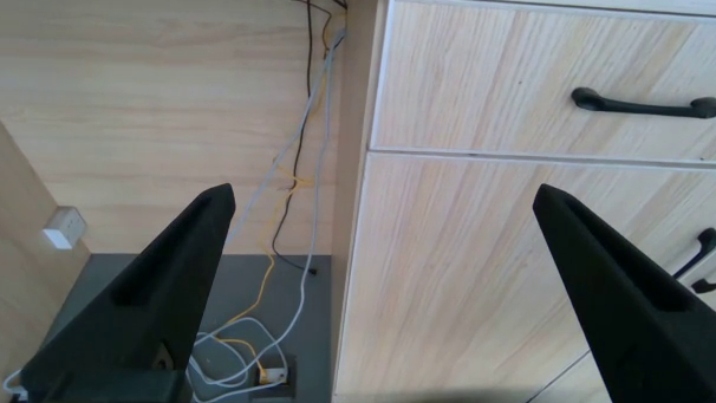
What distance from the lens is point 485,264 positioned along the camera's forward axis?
51.6 cm

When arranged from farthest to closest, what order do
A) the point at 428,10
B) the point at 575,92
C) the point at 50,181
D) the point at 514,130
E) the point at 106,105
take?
the point at 50,181, the point at 106,105, the point at 514,130, the point at 575,92, the point at 428,10

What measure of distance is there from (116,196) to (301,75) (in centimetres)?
63.6

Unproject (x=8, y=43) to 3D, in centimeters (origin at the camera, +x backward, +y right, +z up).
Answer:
(-76.7, -67.5, 30.8)

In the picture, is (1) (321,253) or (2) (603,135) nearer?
(2) (603,135)

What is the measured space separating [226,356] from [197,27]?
31.11 inches

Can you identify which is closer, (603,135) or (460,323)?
(603,135)

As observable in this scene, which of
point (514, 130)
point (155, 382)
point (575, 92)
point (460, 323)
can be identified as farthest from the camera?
point (460, 323)

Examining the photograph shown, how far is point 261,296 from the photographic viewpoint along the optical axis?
113.1 cm

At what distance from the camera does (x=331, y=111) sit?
86.5 centimetres

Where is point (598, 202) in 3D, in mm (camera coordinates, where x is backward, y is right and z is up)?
(-443, 273, -2)

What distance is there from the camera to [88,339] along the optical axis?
0.070 m

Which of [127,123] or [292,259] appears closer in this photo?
[127,123]

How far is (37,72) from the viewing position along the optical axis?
807 millimetres

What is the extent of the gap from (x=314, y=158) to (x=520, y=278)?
0.574 m

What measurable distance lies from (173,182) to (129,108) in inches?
8.66

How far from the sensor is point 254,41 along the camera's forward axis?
768 mm

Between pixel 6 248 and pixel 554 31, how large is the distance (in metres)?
1.142

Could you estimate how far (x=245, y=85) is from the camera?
83.2 centimetres

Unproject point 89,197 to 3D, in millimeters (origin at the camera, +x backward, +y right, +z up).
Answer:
(-1053, -726, 9)

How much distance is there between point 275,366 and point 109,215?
0.635 m

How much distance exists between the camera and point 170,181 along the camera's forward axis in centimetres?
101.6

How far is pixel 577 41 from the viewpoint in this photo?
29.5cm
